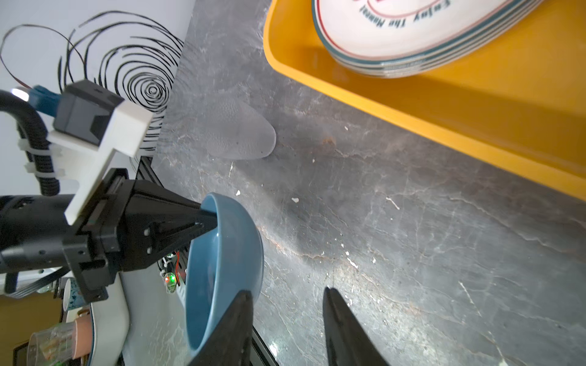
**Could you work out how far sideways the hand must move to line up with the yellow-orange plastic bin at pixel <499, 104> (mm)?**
Just about 165 mm right.

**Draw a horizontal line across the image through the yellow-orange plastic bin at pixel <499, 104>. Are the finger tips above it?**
No.

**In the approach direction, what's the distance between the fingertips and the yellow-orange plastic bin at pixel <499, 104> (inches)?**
The yellow-orange plastic bin at pixel <499, 104>: 4.0 in.

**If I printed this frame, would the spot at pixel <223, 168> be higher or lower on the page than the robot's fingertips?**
In the frame, the spot at pixel <223, 168> appears higher than the robot's fingertips.

